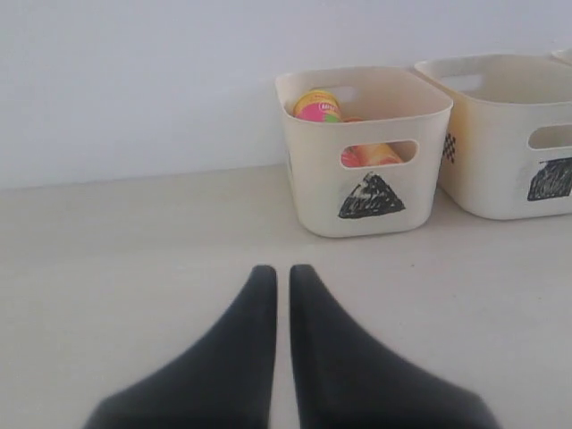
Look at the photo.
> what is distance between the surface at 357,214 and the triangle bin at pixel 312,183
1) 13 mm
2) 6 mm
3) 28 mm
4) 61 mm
4
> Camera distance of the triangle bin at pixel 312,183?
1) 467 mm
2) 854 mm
1
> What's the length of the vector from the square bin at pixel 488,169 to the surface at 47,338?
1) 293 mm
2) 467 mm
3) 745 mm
2
